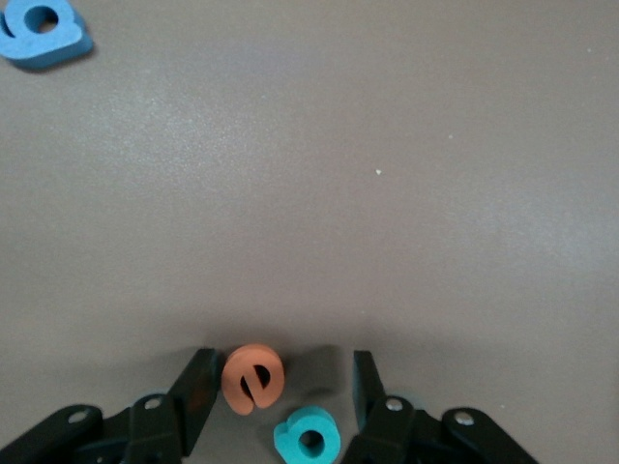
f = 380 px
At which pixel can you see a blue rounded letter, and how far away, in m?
[39, 29], 0.15 m
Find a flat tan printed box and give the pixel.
I can't spot any flat tan printed box.
